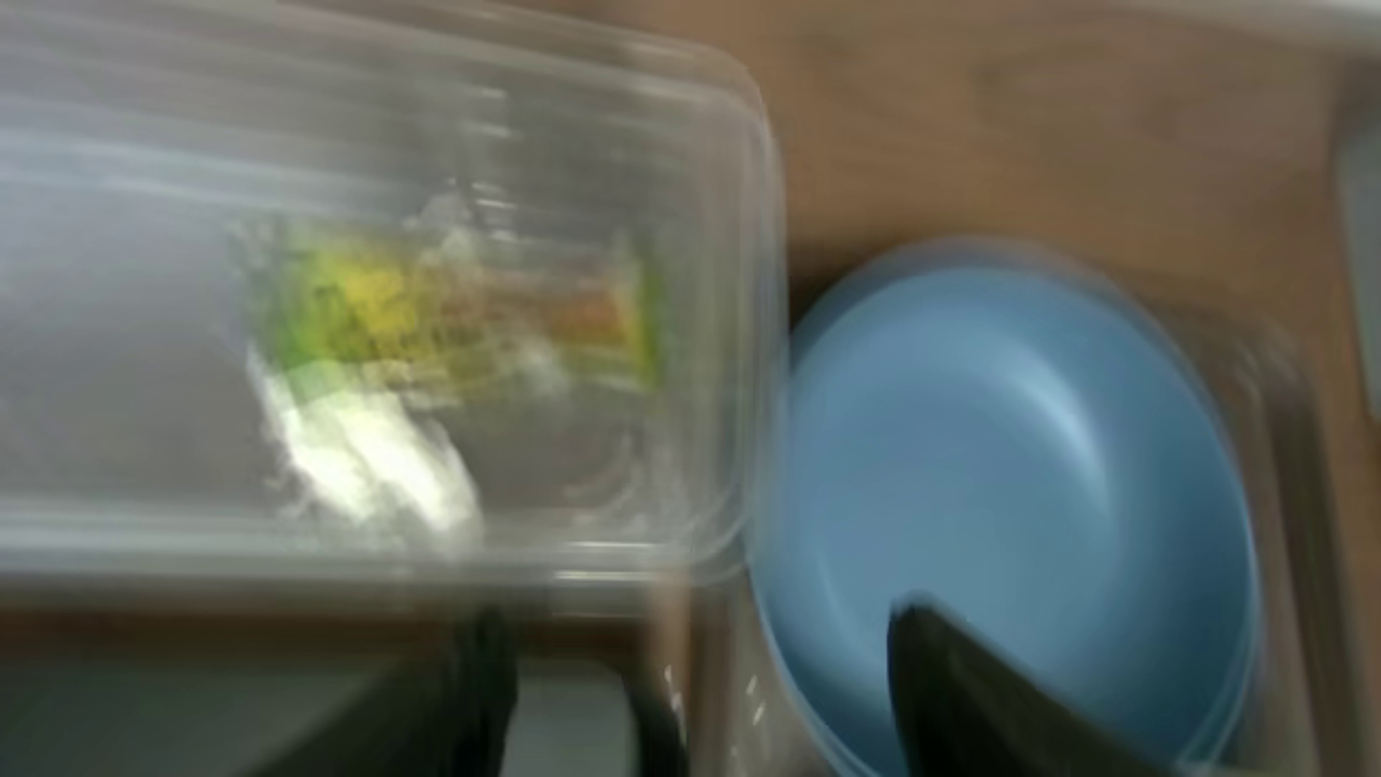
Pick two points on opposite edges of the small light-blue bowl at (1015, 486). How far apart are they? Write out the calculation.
Actual size ≈ 18.1 cm
Edges: (779, 514), (1242, 494)
Apparent size = √((1242 - 779)² + (514 - 494)²) = 463 px
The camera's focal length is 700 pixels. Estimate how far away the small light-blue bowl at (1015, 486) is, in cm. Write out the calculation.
Distance = focal length × actual size / apparent size = 700 × 18.1 / 463 = 27.4 cm
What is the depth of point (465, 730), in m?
0.08
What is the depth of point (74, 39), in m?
0.25
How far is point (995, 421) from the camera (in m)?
0.30
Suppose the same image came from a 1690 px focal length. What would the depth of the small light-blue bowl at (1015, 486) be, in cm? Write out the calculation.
Distance = focal length × actual size / apparent size = 1690 × 18.1 / 463 = 66.1 cm
